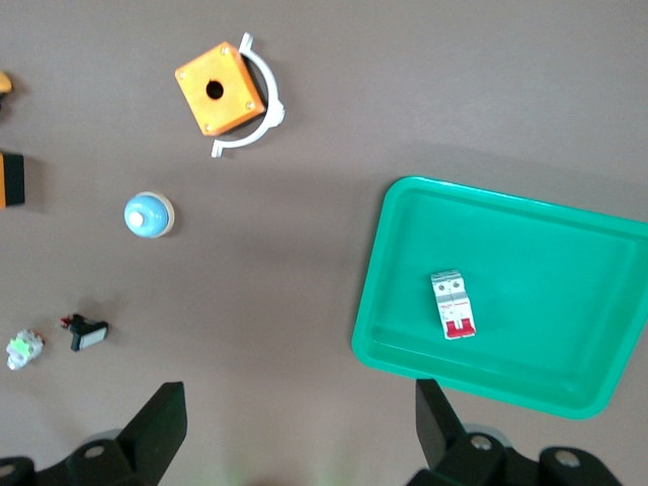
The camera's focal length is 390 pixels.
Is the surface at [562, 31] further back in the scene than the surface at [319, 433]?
Nope
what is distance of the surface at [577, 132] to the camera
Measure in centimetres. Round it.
44 cm
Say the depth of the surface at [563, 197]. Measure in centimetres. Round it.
46 cm
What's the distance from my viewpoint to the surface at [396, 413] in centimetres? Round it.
57 cm
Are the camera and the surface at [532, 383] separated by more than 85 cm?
Nope
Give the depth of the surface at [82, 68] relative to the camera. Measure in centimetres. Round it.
52 cm
